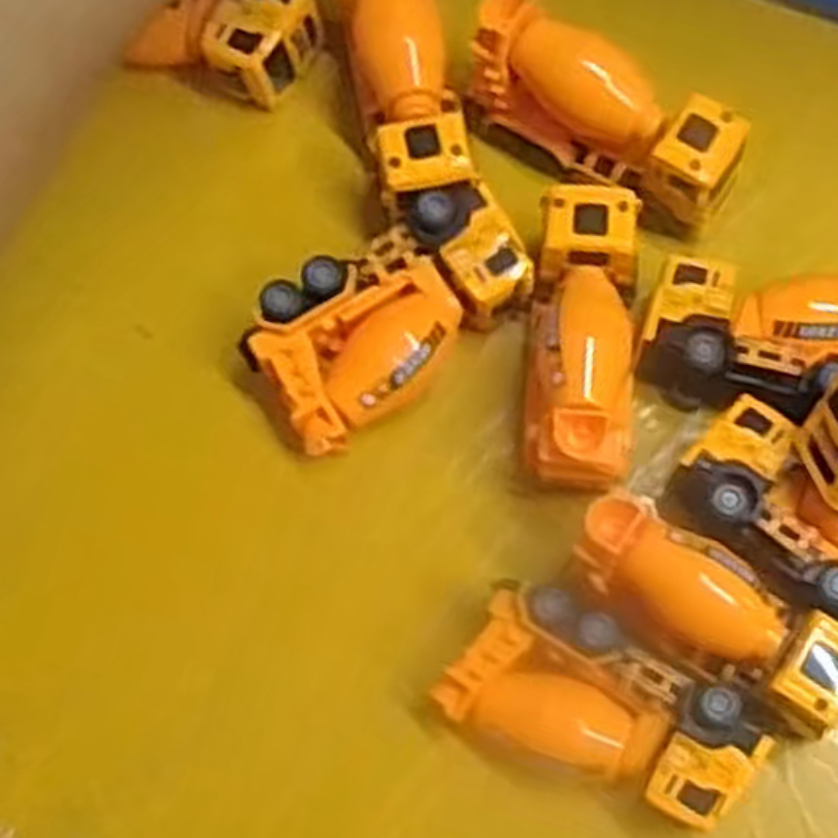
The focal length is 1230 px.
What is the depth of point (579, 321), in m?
0.415
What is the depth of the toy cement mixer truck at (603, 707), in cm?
40.9
